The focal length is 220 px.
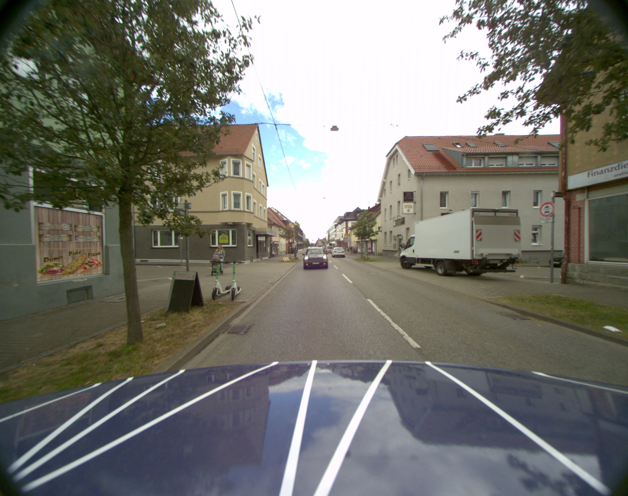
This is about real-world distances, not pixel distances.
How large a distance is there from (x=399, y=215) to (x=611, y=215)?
18.0m

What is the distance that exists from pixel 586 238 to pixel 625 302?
2.71 m

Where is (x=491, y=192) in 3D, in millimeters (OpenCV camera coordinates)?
(15869, -5201, 19873)

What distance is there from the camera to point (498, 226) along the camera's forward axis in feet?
29.5

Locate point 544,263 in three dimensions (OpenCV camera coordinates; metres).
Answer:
(20.97, 1.22, 20.22)

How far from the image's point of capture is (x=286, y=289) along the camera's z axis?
9.01 m

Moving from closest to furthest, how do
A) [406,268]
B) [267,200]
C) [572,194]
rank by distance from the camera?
[572,194] → [406,268] → [267,200]

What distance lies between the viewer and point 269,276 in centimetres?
1286

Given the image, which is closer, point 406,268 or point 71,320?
point 71,320

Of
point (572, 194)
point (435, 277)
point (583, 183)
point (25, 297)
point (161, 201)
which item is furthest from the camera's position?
point (435, 277)

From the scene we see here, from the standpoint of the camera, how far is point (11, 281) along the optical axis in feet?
15.5

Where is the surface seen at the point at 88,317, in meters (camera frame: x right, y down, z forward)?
(-5.50, 1.63, 5.34)

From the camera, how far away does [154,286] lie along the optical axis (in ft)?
31.4

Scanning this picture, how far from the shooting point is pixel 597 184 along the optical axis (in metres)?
7.03

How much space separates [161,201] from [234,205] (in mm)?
18226

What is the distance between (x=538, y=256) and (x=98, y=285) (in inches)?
1189

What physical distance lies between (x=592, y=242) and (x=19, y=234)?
16.2 metres

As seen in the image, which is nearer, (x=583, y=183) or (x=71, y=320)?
(x=71, y=320)

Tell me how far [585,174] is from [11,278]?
16286mm

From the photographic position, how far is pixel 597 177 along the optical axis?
23.0 feet

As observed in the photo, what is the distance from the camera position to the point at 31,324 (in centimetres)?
486

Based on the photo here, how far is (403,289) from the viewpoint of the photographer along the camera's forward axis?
8764mm

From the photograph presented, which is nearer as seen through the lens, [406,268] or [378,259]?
[406,268]
